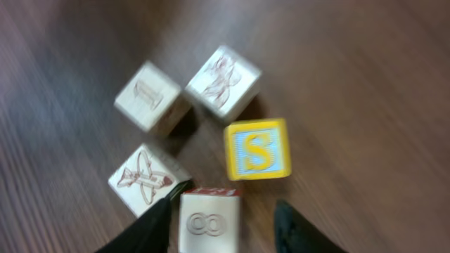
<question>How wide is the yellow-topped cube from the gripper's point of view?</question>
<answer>My estimate is 3.2 centimeters.</answer>
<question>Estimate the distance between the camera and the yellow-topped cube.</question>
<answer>11.9 centimeters from the camera.</answer>
